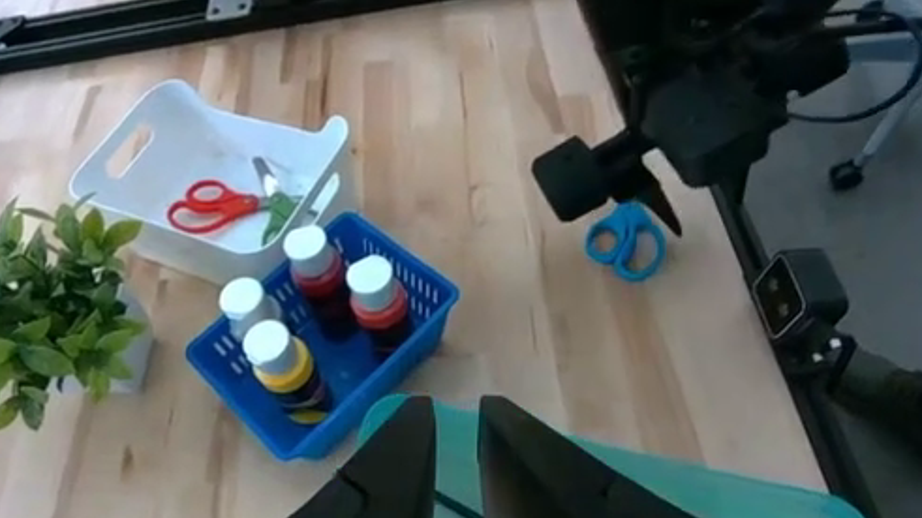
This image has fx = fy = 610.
[request] Suppose the photo fades out column by column, beginning on the left. Is the bottle near (286, 372) gone before the middle of the picture?
[reply] Yes.
[request] If the robot turns its camera a little to the right, does the bottle near (286, 372) move toward the middle of the view?
[reply] No.
